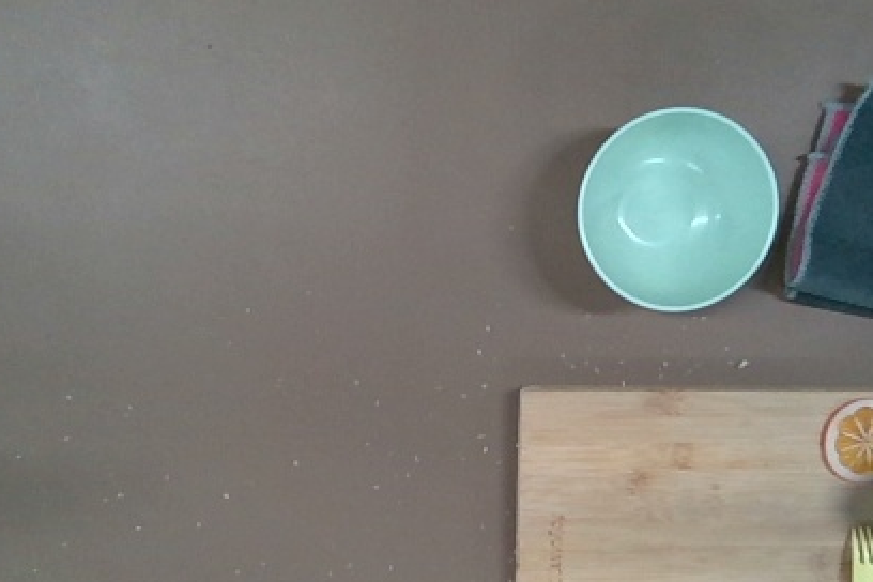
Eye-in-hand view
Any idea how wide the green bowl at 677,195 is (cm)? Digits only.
11.6
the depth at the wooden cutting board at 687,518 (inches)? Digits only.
22.2
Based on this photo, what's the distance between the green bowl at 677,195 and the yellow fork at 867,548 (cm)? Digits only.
27.4
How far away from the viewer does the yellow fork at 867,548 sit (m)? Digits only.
0.560
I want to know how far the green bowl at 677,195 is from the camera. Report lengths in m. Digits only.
0.524
